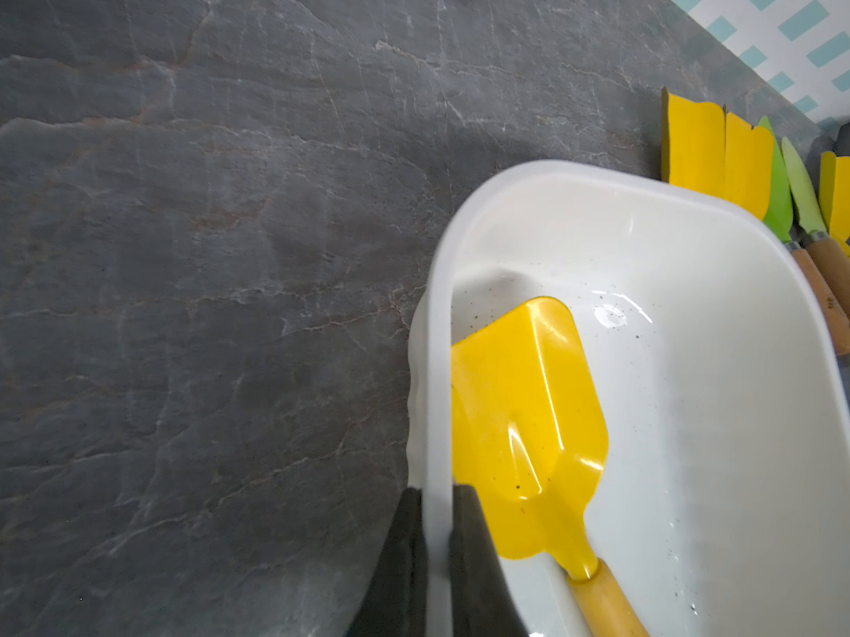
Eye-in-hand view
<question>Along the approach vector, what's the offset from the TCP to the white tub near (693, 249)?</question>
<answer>About 8.7 cm.</answer>
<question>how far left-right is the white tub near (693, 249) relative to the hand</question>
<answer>Right by 11.4 cm.</answer>
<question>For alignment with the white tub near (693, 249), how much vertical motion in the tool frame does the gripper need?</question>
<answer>Up by 4.1 cm.</answer>
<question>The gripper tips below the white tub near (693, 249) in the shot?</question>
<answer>Yes.</answer>
